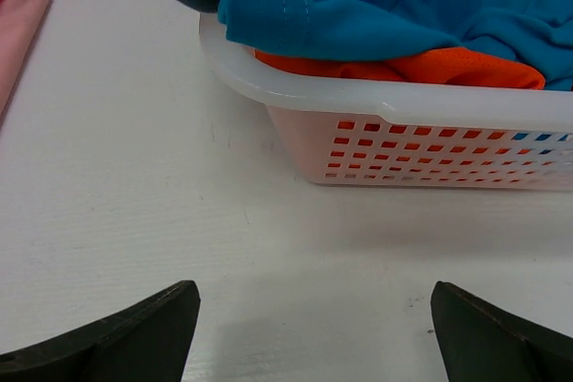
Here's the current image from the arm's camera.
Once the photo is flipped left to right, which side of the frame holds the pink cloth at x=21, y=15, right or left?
right
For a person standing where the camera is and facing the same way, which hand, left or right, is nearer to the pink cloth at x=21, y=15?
left
